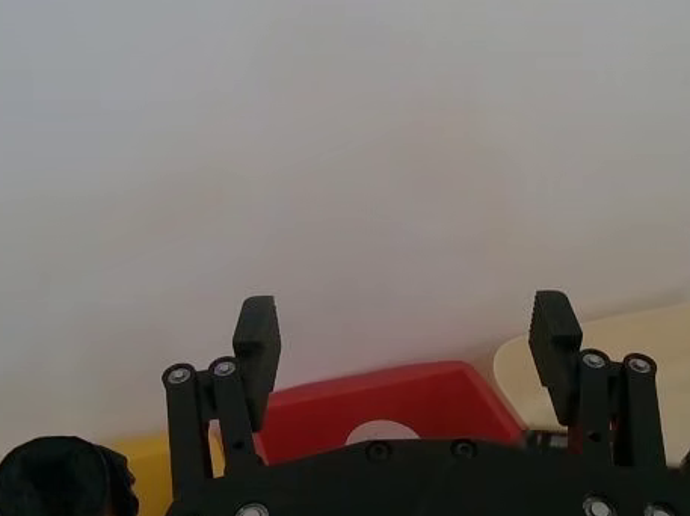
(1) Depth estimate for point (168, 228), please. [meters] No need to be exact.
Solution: 0.31
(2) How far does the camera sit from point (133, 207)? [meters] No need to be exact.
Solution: 0.29
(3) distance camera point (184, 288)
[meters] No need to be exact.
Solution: 0.33
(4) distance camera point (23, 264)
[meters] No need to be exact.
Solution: 0.28
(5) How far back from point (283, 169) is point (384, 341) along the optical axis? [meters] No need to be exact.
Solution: 0.10
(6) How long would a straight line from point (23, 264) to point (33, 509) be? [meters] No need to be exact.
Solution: 0.11
